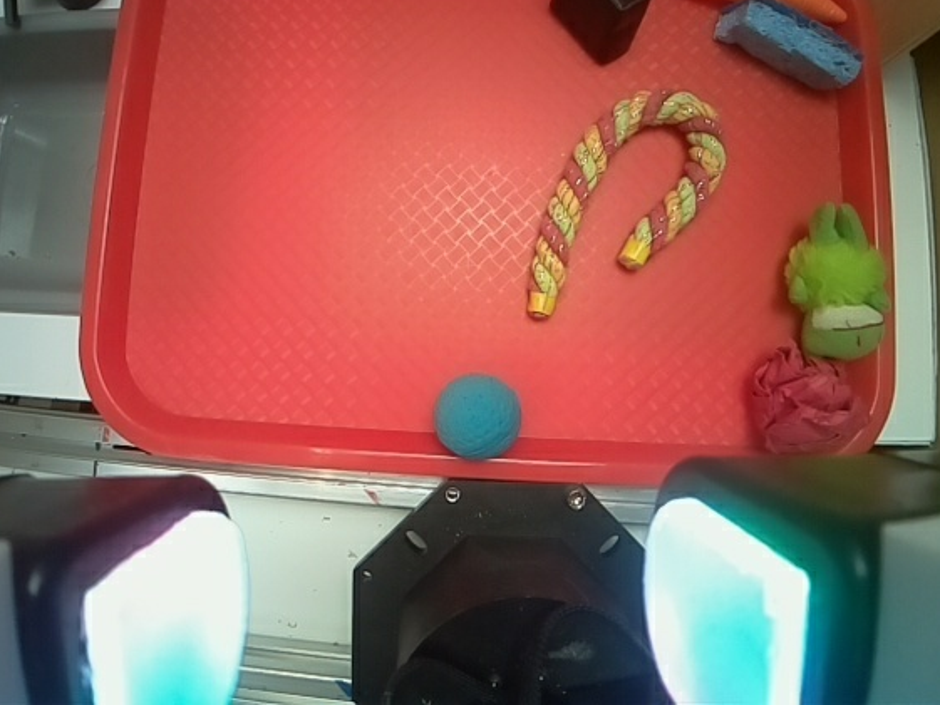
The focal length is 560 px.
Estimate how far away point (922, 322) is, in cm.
27.9
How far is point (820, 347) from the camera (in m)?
0.252
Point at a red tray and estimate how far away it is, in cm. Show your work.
Location: (351, 94)
Endpoints: (99, 176), (888, 206)
Apparent size = √((888 - 99)² + (206 - 176)²) = 790 px
Real size ≈ 41.0 cm
Depth = focal length × real size / apparent size = 560 × 41.0 / 790 = 29.1 cm
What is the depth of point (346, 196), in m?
0.292
